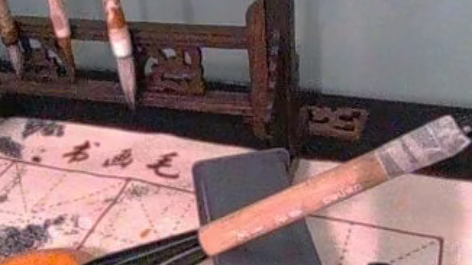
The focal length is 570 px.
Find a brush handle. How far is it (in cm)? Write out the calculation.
Pixel: (440, 138)
Opposite edges: (202, 248), (460, 130)
Apparent span = sqrt((460 - 202)**2 + (248 - 130)**2) = 284 px
True span ~ 11.2 cm
Depth = focal length * true span / apparent span = 570 * 11.2 / 284 = 22.5 cm
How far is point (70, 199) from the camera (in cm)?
38.2
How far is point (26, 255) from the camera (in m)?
0.321
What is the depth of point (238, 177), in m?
0.288
